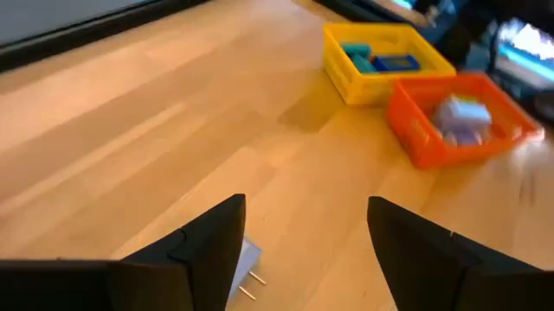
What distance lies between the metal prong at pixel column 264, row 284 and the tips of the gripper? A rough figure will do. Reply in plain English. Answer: Straight-line range from the fingertips to the metal prong at pixel column 264, row 284: 5 in.
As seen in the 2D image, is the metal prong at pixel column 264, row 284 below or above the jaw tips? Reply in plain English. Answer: In the 2D image, the metal prong at pixel column 264, row 284 is below the jaw tips.
